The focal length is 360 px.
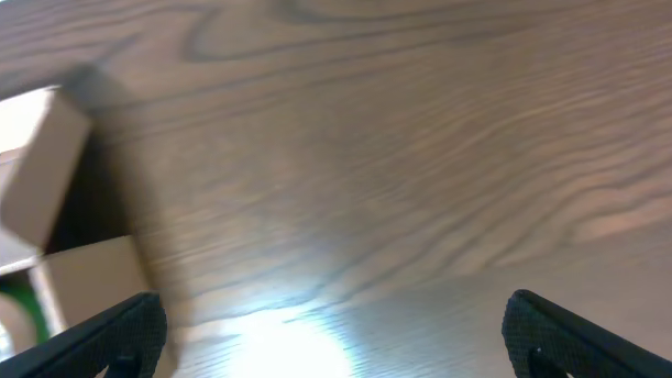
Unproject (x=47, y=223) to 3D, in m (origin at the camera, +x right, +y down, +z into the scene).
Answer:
(-0.196, 0.024, 0.238)

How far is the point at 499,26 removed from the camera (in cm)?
30.3

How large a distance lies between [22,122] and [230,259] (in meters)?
0.209

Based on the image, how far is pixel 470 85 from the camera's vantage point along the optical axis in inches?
12.03

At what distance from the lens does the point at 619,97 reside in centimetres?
30.2

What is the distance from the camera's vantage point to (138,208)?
0.319 meters

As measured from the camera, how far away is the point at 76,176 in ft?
1.049

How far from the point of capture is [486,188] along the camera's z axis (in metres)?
0.309

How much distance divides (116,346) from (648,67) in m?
0.407

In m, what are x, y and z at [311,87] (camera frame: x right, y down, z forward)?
(-0.021, -0.088, 0.310)

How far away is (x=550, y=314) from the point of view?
0.077 meters

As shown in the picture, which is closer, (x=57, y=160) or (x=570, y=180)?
(x=57, y=160)

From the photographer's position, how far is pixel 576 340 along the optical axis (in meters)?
0.068

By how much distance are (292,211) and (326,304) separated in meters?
0.089

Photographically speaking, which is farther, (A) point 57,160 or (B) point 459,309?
(B) point 459,309

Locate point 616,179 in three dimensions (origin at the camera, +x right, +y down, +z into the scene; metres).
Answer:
(0.240, -0.008, 0.305)

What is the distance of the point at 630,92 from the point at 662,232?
12.3 cm

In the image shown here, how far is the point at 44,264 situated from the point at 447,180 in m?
0.305

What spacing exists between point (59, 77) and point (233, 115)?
0.163 metres

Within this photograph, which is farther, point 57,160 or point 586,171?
point 586,171

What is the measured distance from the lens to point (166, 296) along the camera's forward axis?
322 mm
